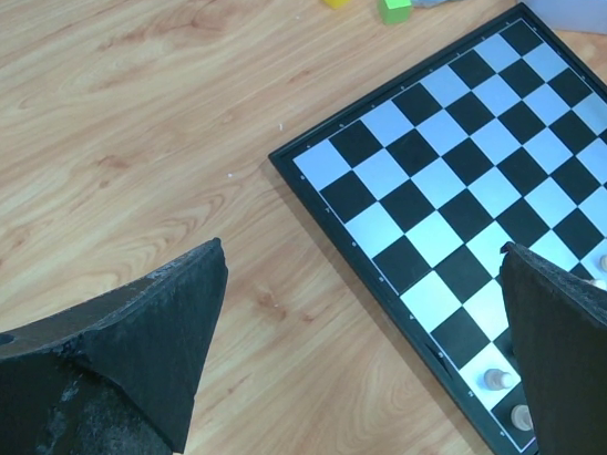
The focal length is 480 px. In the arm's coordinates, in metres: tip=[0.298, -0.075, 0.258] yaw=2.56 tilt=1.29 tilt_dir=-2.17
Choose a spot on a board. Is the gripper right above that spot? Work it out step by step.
Board: at (494, 152)
Where the gripper would land: (337, 338)
Gap right in the image ≈ 0.136 m
Gap up in the image ≈ 0.163 m
Image right, in the arm's axes = (cos(yaw), sin(yaw)) = (cos(2.56), sin(2.56)) = (-0.836, 0.549)
Image up, in the arm's axes = (-sin(yaw), cos(yaw)) = (-0.549, -0.836)
Move = gap right · image right + gap up · image up = 0.136 · (-0.836, 0.549) + 0.163 · (-0.549, -0.836) = (-0.203, -0.062) m
New position = tip + move = (0.298, -0.075) + (-0.203, -0.062) = (0.095, -0.137) m
Length of the move = √((-0.203)² + (-0.062)²) = 0.212 m
Lined up (within 0.02 m)? 0.212 ≥ 0.02, so no
